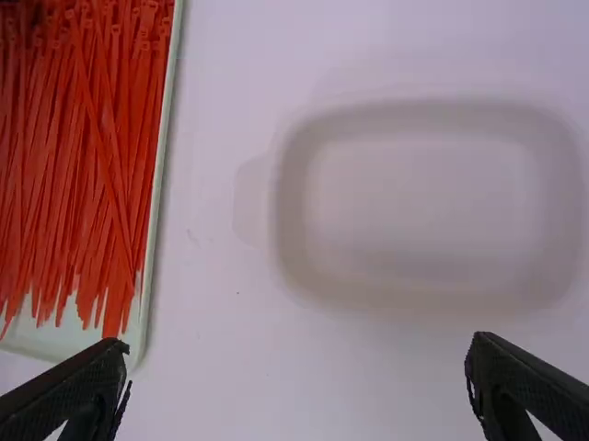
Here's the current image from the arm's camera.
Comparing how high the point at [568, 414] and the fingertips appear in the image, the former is lower.
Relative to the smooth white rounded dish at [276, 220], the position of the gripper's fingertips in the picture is lower.
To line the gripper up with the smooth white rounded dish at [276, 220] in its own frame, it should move 14 mm left and 33 mm down.
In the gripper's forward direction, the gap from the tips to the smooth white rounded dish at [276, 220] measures 154 mm.
